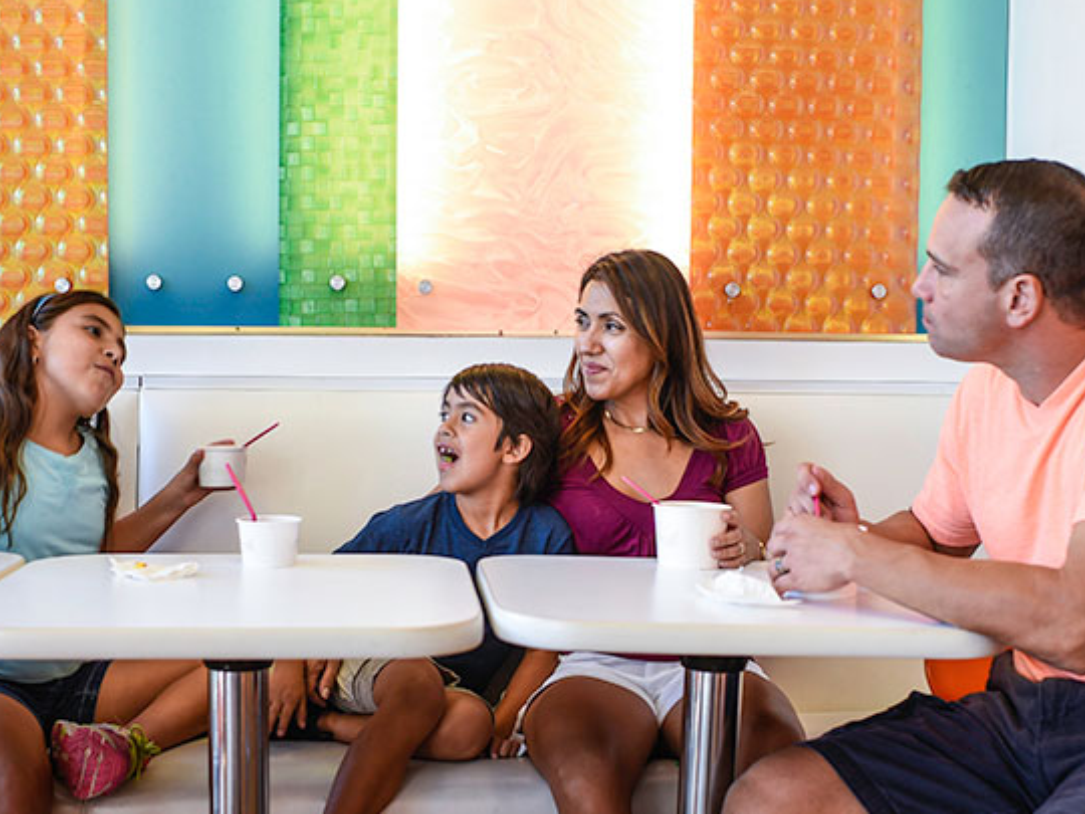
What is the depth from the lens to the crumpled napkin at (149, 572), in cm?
157.6
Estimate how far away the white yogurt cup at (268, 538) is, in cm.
167.7
